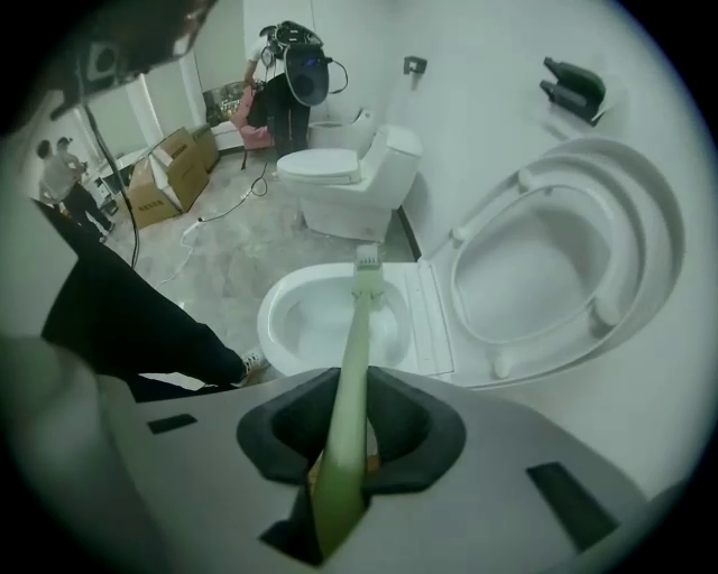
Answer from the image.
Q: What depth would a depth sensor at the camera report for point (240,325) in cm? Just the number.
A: 78.7
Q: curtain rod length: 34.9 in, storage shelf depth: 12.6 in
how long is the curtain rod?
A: the curtain rod is 34.9 in long.
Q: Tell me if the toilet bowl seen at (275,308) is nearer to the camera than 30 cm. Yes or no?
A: No.
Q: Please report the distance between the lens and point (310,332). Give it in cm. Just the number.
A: 54.8
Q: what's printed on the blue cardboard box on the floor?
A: the box is brown, not blue
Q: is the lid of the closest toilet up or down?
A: the lid of the closest toilet is up.
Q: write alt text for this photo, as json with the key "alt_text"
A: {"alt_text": "fisheye view of a gripper holding a pale green brush over a toilet, with people and cardboard boxes in the background"}
